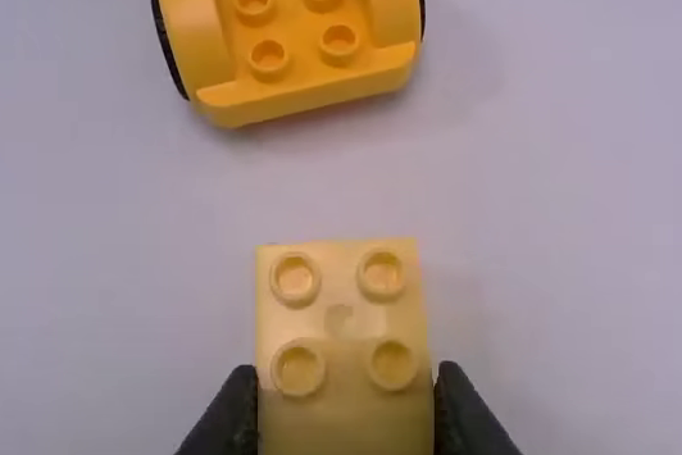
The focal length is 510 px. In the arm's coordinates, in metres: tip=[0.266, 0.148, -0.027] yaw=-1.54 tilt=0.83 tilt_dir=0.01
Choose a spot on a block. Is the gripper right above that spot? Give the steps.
Block: pixel (342, 358)
Spot straight below the gripper: (350, 394)
Error right in the image ≈ -0.001 m
Error up in the image ≈ 0.006 m
Image right, in the arm's axes = (cos(yaw), sin(yaw)) = (cos(-1.54), sin(-1.54)) = (0.031, -1.000)
Image up, in the arm's axes = (-sin(yaw), cos(yaw)) = (1.000, 0.031)
Move = error right × image right + error up × image up = -0.001 × (0.031, -1.000) + 0.006 × (1.000, 0.031) = (0.006, 0.001) m
Target = tip + move = (0.266, 0.148) + (0.006, 0.001) = (0.272, 0.149) m
Length of the move = √(0.006² + 0.001²) = 0.006 m
Lined up (within 0.02 m)? 0.006 < 0.02, so yes
